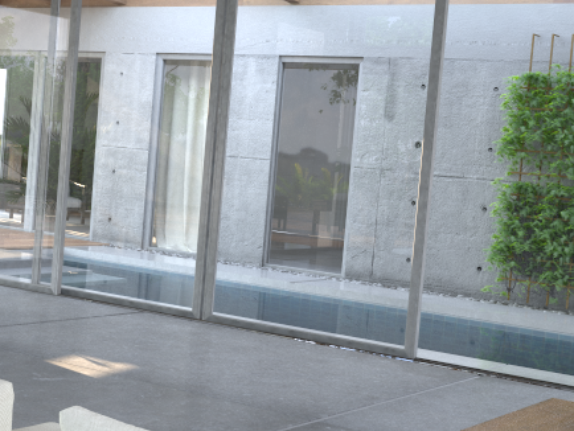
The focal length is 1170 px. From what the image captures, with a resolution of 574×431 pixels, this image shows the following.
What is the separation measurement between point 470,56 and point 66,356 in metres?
6.71

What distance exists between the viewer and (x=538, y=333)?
417 inches

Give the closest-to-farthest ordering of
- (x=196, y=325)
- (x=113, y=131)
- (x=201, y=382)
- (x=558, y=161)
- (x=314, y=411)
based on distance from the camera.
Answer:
(x=314, y=411) → (x=201, y=382) → (x=196, y=325) → (x=113, y=131) → (x=558, y=161)

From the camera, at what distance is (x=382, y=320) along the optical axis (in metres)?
8.31

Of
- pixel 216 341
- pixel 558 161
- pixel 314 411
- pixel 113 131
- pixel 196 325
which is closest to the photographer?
pixel 314 411

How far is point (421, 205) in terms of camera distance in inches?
321

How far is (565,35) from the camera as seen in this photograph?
1188 cm

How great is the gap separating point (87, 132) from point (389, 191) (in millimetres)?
2869

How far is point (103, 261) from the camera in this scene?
969cm

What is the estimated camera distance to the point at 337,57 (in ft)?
27.9

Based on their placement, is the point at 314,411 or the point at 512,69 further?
the point at 512,69

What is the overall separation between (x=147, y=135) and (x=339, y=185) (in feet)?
6.00

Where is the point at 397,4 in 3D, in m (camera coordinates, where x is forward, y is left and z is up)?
(8.26, -0.77, 1.47)

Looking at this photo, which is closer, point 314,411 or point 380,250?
point 314,411

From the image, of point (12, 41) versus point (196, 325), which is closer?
point (196, 325)

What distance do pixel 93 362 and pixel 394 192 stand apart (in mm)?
2527

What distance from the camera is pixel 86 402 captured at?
19.4ft

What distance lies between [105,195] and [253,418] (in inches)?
165

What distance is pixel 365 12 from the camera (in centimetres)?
839

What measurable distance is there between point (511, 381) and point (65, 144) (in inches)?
168

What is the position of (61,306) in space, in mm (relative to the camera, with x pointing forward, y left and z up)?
(9244, 1796, -722)

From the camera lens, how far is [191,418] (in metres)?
5.78

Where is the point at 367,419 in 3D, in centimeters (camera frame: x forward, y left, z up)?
(612, -41, -106)
